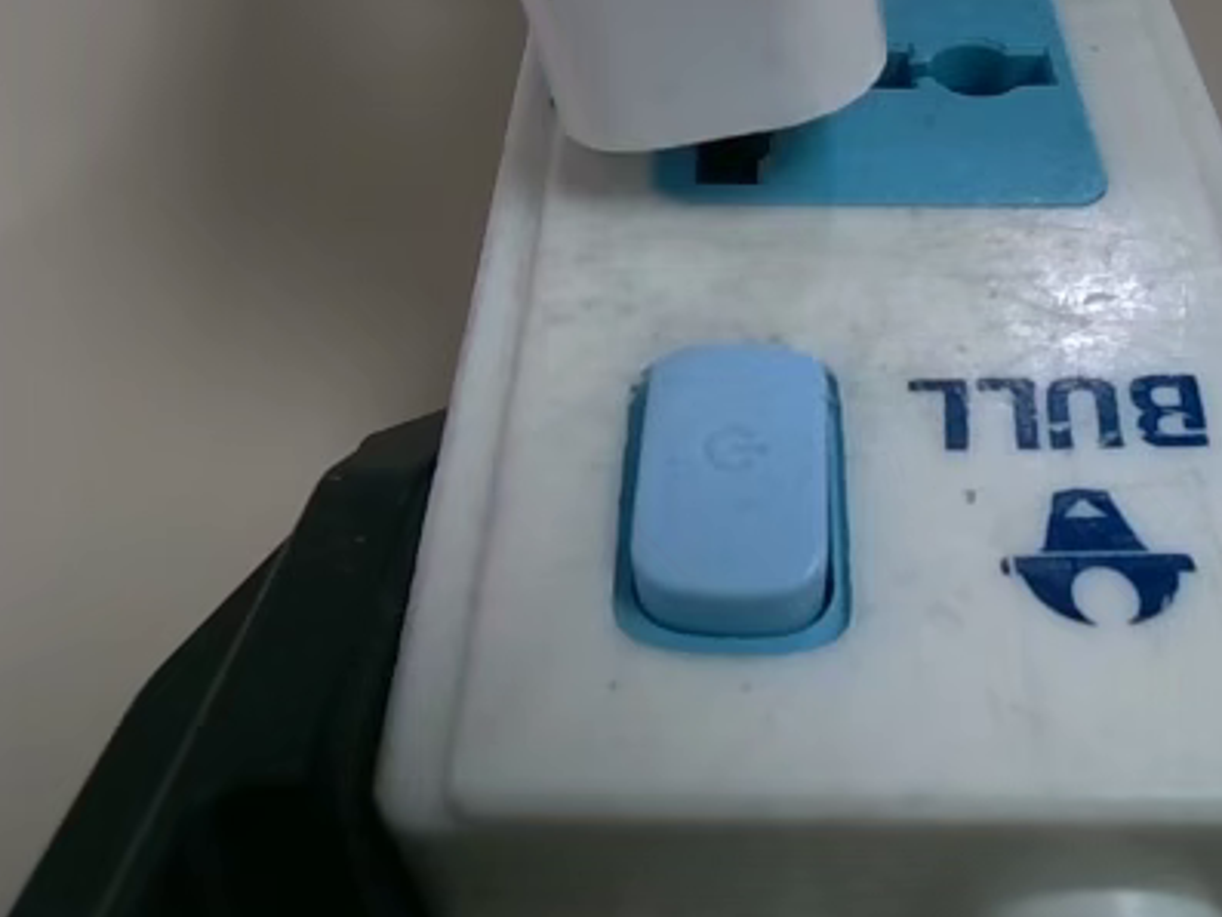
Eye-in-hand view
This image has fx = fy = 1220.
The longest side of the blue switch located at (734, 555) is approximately two centimetres.
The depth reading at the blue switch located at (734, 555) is six centimetres.
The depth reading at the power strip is six centimetres.
